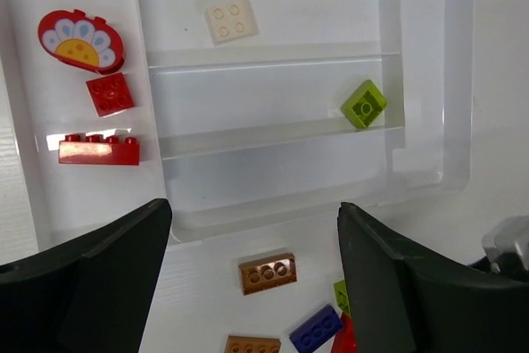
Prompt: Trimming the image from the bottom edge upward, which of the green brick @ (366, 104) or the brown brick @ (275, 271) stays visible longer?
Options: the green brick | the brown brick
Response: the green brick

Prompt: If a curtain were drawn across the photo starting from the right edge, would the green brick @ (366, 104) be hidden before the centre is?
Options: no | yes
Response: yes

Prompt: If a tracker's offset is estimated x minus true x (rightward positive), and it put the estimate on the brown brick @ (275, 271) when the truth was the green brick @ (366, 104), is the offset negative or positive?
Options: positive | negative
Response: negative

